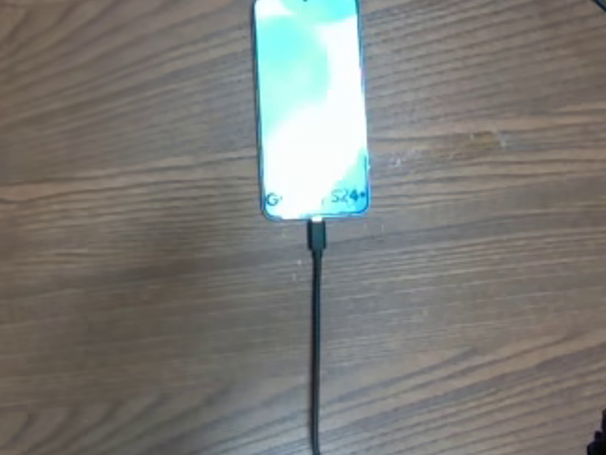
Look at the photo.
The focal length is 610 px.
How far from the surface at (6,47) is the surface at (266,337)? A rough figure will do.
~27 cm
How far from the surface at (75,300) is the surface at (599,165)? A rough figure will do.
~39 cm
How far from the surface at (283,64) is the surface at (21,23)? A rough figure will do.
~19 cm
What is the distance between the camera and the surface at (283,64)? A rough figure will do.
~42 cm
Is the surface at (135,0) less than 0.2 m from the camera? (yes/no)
no
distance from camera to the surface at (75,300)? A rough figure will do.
~42 cm
